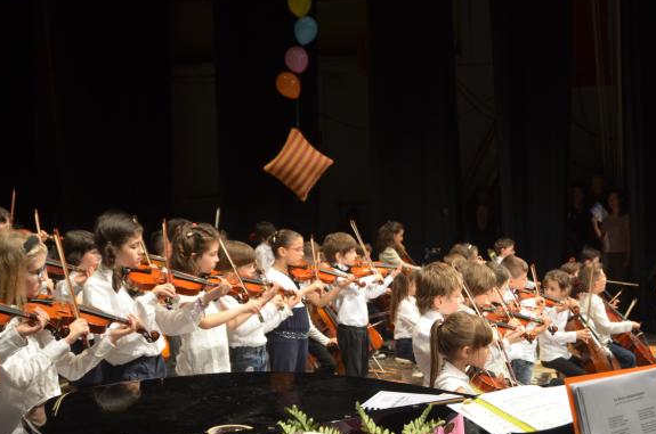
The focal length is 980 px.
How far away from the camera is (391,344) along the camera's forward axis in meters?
9.41

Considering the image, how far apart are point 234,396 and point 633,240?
7.27 metres

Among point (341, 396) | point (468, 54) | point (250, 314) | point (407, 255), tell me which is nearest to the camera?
point (341, 396)

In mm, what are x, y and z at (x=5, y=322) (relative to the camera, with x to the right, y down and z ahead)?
(-1114, 367, 3561)

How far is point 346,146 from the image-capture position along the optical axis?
14650 mm

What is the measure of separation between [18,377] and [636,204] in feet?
24.8

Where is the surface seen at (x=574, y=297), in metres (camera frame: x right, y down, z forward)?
(1.86, 0.61, 7.30)

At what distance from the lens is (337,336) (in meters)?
7.01

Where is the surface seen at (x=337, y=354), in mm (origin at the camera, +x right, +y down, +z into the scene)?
(70, 995, 7141)

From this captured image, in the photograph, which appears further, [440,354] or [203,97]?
[203,97]

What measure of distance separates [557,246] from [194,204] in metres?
6.56

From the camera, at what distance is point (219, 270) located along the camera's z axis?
598 cm

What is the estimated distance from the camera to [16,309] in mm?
3550

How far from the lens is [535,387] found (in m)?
2.40

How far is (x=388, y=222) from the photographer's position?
963 cm

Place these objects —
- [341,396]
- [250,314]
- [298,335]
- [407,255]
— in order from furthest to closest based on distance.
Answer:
[407,255], [298,335], [250,314], [341,396]

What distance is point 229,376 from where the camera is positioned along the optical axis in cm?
373

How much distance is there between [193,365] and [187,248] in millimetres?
757

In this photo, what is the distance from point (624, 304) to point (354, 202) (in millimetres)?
5158

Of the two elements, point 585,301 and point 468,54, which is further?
point 468,54

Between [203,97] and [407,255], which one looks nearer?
[407,255]

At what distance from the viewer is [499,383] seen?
13.2 ft

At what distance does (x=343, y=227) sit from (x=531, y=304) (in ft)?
24.8
